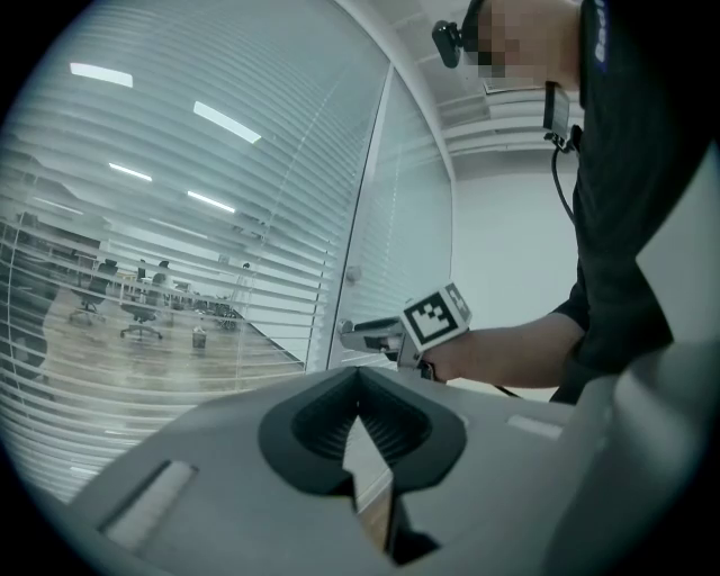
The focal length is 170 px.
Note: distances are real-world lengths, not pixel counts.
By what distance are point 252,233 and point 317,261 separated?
0.391ft

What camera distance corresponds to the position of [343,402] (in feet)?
0.279

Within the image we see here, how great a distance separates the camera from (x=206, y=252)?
16.5 cm

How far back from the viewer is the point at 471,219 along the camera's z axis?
0.987 meters

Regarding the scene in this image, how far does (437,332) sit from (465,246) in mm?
1014

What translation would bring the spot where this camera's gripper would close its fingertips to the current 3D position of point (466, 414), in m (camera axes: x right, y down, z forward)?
(0.035, -0.002, -0.058)

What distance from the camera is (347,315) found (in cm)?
33.7

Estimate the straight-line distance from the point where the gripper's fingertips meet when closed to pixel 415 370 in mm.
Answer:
144

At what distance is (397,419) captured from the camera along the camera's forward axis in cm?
6.7

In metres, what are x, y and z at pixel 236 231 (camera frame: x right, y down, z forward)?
(-0.163, -0.073, 0.190)

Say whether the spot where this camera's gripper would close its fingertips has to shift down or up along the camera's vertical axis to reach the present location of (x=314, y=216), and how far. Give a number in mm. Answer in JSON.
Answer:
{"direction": "up", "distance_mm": 175}

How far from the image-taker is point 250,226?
20.4cm

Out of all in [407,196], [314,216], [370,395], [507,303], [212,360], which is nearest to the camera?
[370,395]

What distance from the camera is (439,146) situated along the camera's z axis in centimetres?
79.8

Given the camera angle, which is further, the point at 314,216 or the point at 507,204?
the point at 507,204

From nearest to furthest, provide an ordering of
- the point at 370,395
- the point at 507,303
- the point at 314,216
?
the point at 370,395 < the point at 314,216 < the point at 507,303

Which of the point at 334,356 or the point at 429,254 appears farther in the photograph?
the point at 429,254

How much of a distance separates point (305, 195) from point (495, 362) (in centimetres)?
38.0

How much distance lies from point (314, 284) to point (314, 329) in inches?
3.18

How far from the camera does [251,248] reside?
0.685 ft

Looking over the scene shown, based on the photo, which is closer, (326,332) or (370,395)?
(370,395)

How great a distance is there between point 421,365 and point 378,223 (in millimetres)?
337

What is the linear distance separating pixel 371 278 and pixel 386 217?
17.6 centimetres

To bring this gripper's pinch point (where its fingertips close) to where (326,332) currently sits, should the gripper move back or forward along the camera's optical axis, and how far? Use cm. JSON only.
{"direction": "forward", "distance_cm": 19.4}

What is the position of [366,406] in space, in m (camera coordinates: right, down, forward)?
(0.004, 0.072, 0.089)

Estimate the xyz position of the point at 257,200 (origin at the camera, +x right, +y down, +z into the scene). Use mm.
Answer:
(-146, -121, 204)

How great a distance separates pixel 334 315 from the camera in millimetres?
313
